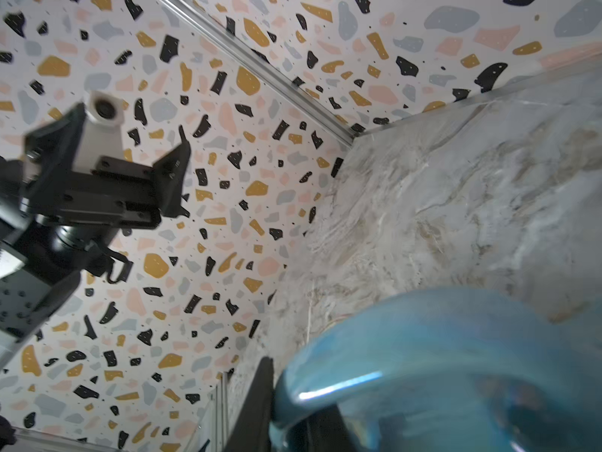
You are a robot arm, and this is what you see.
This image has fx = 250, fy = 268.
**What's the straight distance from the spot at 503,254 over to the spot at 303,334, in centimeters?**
about 33.3 centimeters

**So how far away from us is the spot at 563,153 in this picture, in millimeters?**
about 246 millimeters

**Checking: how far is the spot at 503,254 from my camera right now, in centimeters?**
about 24.9 centimeters

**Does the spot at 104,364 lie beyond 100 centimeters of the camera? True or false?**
false

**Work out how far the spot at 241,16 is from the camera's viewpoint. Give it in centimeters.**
about 51.1 centimeters

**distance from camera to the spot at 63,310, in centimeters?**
about 59.5 centimeters

